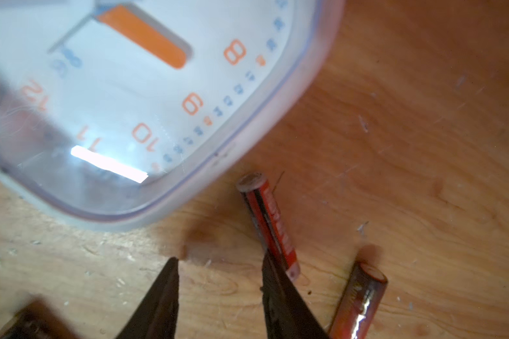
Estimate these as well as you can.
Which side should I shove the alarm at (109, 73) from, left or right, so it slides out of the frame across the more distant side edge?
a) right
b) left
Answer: b)
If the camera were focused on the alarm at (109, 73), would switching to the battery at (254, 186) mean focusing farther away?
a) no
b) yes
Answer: b)
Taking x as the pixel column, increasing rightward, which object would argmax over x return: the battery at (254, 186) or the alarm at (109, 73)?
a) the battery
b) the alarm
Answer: a)
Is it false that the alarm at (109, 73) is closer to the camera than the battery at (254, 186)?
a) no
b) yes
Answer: a)
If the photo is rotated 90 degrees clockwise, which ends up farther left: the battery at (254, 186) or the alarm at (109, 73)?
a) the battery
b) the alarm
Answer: a)
